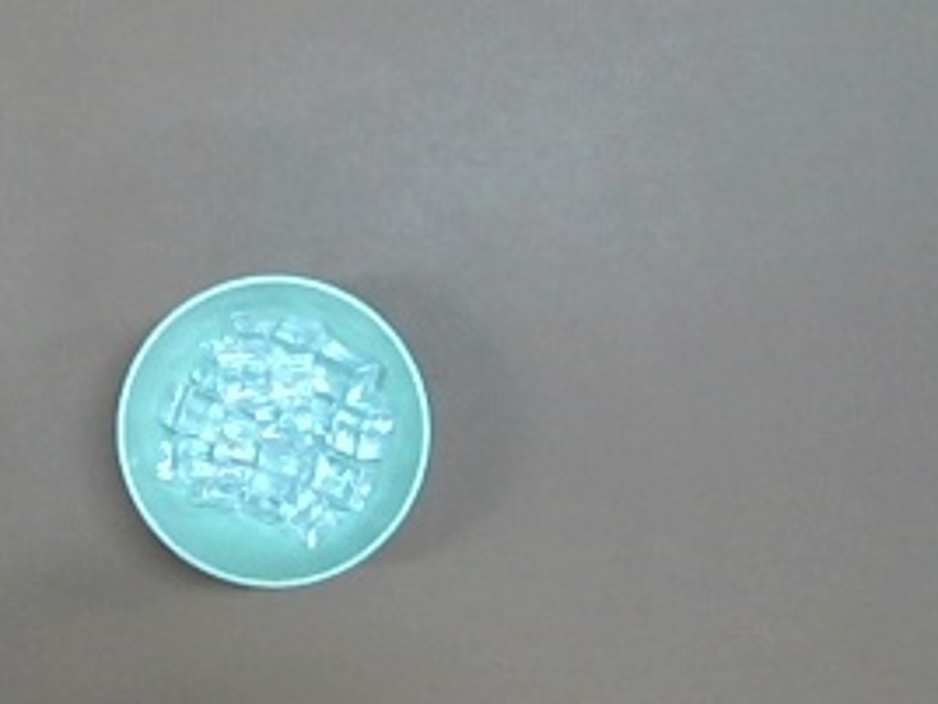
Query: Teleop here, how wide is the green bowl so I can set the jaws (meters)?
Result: My estimate is 0.134 m.
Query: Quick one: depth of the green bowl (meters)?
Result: About 0.610 m from the camera.
